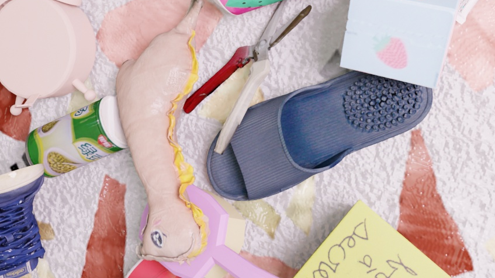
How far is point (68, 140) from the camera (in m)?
0.623
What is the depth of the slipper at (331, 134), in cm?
55.9
